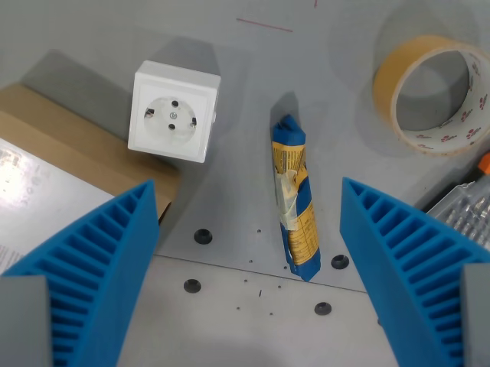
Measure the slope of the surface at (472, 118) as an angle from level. 83°
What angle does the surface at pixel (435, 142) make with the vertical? 2°
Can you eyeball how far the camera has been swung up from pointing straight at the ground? 25°
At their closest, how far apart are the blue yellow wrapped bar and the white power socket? 0.052 m
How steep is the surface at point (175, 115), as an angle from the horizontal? 7°
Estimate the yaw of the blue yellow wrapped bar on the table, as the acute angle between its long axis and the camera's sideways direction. 79°
